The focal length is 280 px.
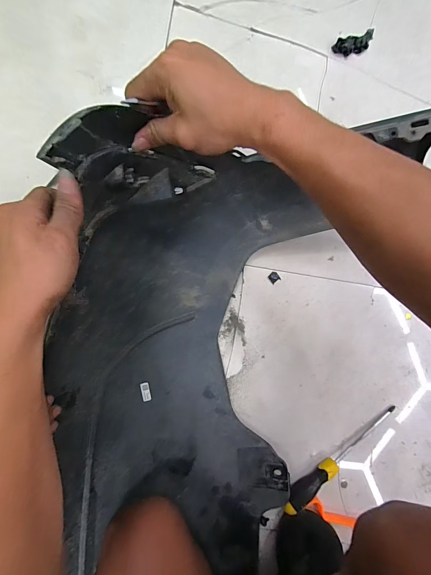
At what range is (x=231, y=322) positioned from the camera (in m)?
0.484

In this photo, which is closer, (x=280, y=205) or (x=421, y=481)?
(x=280, y=205)

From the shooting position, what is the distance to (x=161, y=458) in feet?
1.510

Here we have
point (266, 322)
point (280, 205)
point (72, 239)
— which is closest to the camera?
point (72, 239)

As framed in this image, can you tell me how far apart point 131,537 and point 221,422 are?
0.187m

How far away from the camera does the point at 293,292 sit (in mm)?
488

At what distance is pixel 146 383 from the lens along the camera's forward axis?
1.512ft

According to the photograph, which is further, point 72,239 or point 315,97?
point 315,97

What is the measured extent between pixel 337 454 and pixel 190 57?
0.595 meters

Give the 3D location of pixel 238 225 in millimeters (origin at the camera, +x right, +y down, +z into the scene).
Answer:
(37, -100, 450)

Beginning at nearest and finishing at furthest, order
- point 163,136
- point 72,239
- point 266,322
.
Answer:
1. point 72,239
2. point 163,136
3. point 266,322

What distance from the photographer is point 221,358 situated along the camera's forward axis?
47.7 cm

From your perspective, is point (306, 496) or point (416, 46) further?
point (416, 46)

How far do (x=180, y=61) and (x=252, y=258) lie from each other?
314mm

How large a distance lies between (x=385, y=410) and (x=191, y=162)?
20.38 inches

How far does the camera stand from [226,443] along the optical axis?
17.99 inches

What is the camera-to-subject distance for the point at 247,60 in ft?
1.661

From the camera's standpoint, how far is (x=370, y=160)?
202 millimetres

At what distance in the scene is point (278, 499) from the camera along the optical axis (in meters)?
0.441

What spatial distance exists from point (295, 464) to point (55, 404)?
1.285ft

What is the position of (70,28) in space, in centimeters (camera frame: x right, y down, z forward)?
(-26.0, -46.5, 50.1)

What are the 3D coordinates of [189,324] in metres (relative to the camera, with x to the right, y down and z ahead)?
(-0.043, 0.063, 0.467)

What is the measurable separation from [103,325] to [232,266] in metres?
0.219
